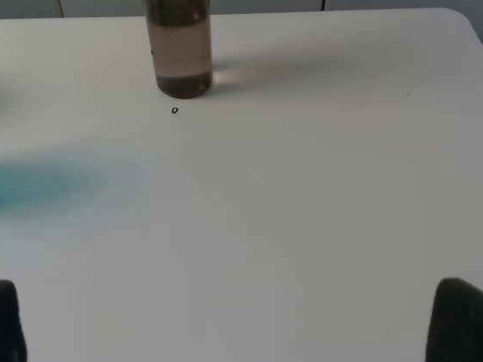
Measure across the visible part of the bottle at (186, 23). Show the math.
Actual size ≈ 5.6 cm
Edge pixels: (147, 25), (209, 23)
Size in pixels = √((209 - 147)² + (25 - 23)²) = 62 px
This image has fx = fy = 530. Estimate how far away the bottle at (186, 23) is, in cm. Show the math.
Depth = focal length · actual size / size in pixels = 530 · 5.6 / 62 = 47.9 cm
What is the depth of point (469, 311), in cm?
10.7
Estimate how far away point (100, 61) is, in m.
0.556
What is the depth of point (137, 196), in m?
0.427
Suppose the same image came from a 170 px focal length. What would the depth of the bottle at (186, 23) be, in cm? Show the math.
Depth = focal length · actual size / size in pixels = 170 · 5.6 / 62 = 15.4 cm
